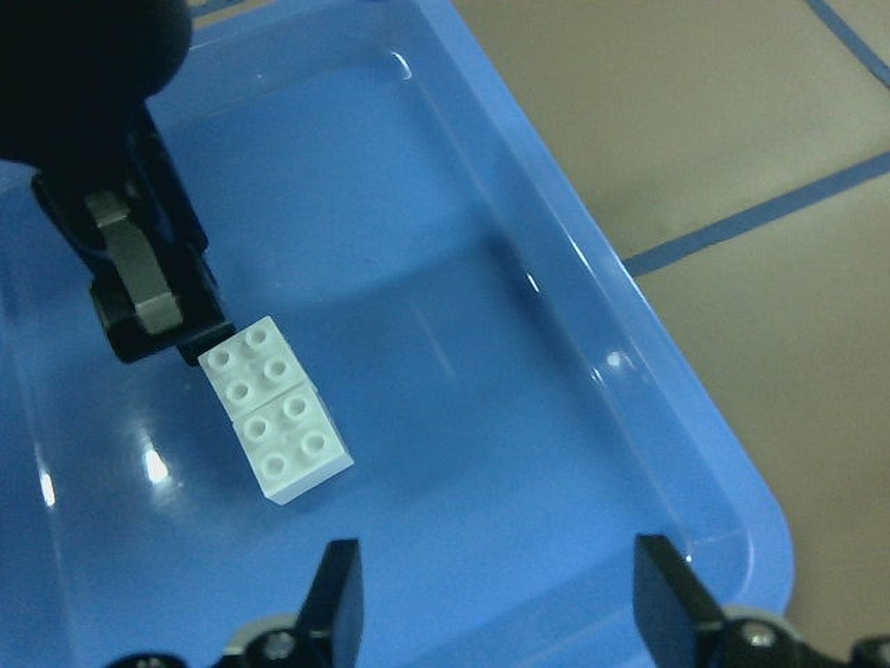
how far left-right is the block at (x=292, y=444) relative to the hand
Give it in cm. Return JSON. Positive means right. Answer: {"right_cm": -7.0}
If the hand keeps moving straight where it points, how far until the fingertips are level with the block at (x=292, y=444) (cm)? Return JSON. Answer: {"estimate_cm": 7.9}
